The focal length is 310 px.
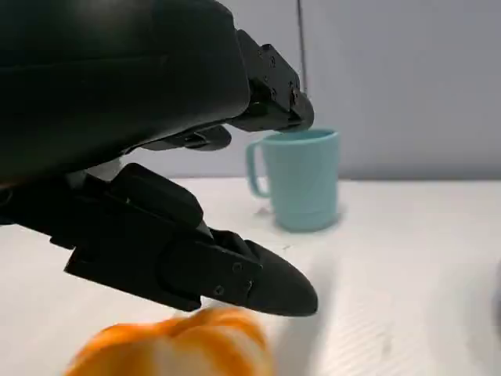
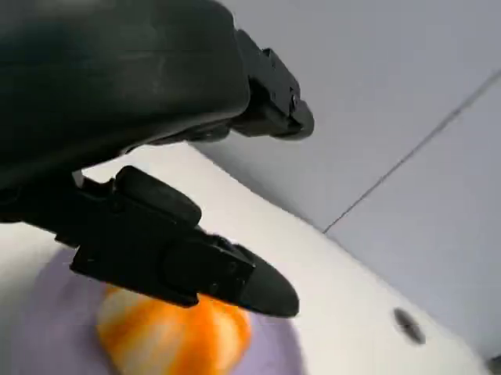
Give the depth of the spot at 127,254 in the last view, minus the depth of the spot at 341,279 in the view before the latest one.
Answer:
-15.7 cm.
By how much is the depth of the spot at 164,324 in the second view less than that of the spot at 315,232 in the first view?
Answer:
14.4 cm.
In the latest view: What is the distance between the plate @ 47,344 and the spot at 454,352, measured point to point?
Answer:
61.5 cm.
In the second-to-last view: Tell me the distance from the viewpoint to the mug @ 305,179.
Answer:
29.6 cm.
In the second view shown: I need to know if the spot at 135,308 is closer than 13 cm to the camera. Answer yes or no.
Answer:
No.
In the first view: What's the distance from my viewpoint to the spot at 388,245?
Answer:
27.8 cm.
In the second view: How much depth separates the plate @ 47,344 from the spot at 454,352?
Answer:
35.8 cm.
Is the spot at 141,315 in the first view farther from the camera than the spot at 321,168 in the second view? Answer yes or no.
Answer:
No.
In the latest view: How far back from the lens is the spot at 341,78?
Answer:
41.4 cm.
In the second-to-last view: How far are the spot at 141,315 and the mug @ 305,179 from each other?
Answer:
18.2 cm.
